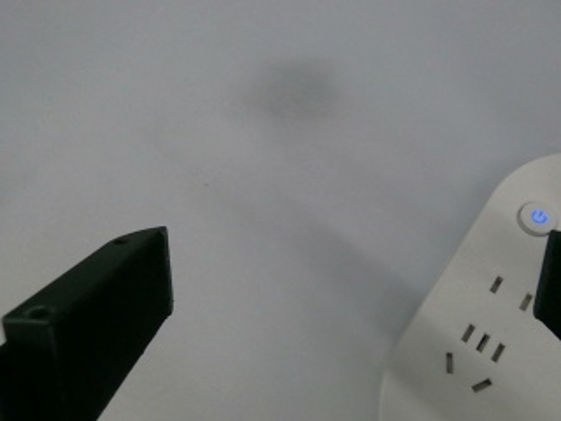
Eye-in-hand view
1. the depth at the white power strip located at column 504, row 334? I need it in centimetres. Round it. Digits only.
14
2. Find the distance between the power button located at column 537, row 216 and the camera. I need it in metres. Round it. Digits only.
0.16
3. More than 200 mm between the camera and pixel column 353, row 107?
Yes.
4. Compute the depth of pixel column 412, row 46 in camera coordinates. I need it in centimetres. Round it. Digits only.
25
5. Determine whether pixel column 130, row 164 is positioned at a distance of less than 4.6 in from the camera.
No.
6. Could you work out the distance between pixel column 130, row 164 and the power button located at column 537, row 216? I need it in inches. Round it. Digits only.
9
